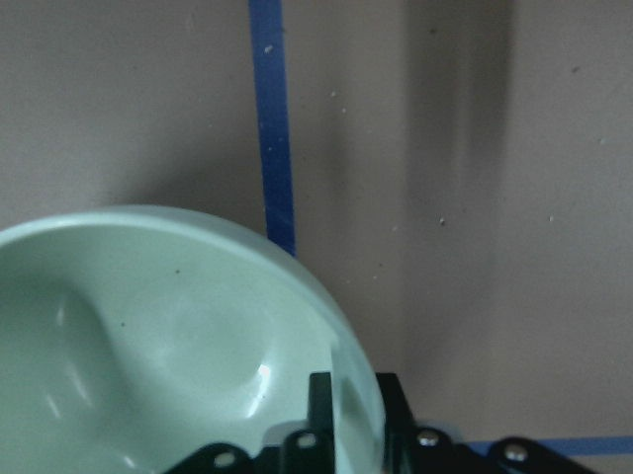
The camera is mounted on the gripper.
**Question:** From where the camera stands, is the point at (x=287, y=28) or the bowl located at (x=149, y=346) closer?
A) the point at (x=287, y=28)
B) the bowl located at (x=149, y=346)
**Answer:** A) the point at (x=287, y=28)

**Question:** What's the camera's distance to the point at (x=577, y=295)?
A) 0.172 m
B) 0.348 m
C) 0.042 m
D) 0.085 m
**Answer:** A) 0.172 m

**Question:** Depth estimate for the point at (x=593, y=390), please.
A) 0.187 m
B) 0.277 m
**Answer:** A) 0.187 m

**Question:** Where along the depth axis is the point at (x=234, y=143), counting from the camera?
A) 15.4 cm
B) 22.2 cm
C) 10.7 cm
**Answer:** A) 15.4 cm

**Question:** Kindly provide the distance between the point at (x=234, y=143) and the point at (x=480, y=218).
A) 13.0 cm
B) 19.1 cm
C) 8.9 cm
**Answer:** C) 8.9 cm

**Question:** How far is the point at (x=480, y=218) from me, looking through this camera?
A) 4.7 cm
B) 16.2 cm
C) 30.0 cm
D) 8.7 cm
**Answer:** B) 16.2 cm

